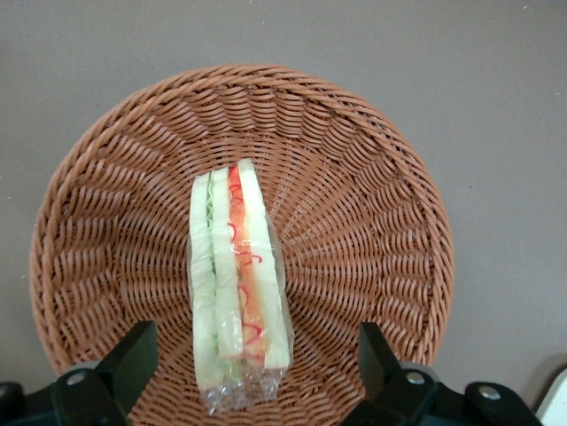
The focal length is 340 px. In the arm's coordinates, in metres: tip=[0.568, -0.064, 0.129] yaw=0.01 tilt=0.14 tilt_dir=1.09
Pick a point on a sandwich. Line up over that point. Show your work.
Sandwich: at (237, 285)
Where the gripper would land: (260, 319)
Gap right in the picture ~ -0.011 m
Gap up in the picture ~ 0.016 m
Picture right, in the arm's axes = (cos(yaw), sin(yaw)) = (cos(0.01), sin(0.01)) = (1.000, 0.010)
Picture up, in the arm's axes = (-sin(yaw), cos(yaw)) = (-0.010, 1.000)
Move = gap right * picture right + gap up * picture up = -0.011 * (1.000, 0.010) + 0.016 * (-0.010, 1.000) = (-0.011, 0.016) m
Target = tip + move = (0.568, -0.064) + (-0.011, 0.016) = (0.557, -0.048) m
Distance to move = sqrt((-0.011)**2 + 0.016**2) = 0.019 m
Lined up before moving (within 0.02 m)? 0.019 < 0.02, so yes
